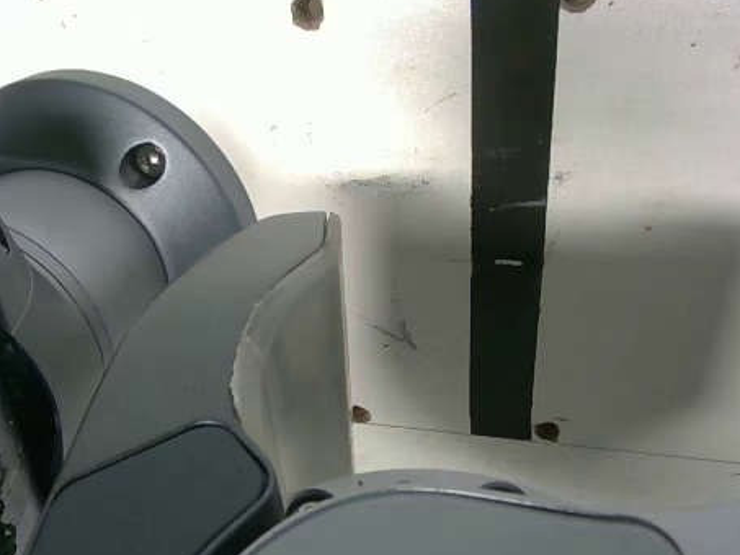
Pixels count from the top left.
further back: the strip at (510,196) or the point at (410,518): The strip at (510,196)
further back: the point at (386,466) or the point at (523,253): The point at (386,466)
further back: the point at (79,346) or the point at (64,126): The point at (64,126)
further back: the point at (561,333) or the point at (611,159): The point at (561,333)
